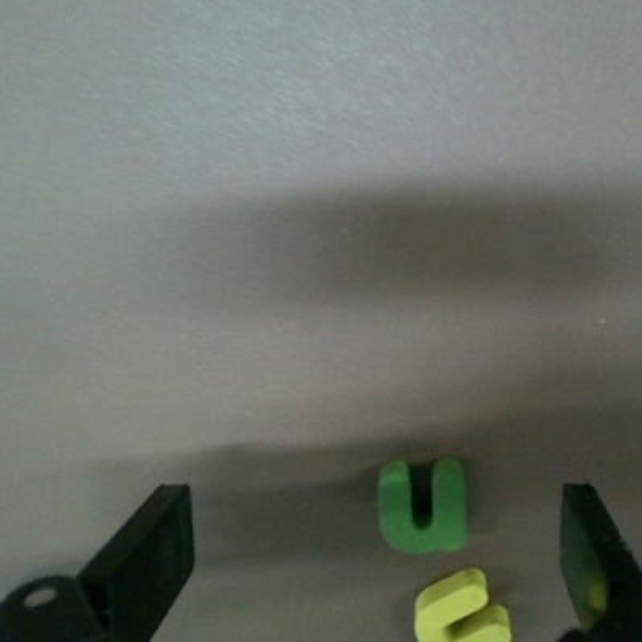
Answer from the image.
lateral/vertical alignment correction for the yellow letter seen at x=463, y=608
I need it in centimetres. Tell me briefly. Answer: 2.3 cm right and 3.6 cm down, then it's aligned.
How far ahead of the fingertips, along the gripper's axis, is the yellow letter seen at x=463, y=608 (centimetres)? Tell me briefly. Answer: Estimated 0.8 cm.
